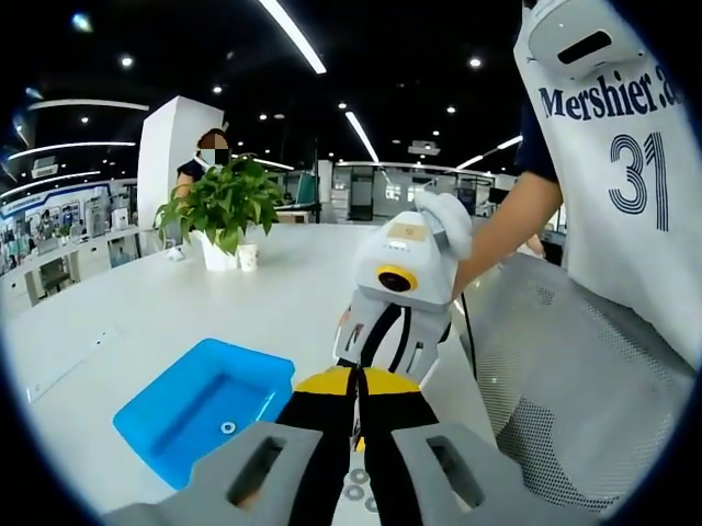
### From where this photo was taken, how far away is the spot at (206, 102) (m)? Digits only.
2.333

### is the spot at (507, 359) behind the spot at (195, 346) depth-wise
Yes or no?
yes

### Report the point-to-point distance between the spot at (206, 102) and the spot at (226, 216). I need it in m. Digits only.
3.535

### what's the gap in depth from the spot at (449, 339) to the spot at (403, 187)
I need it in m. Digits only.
4.660

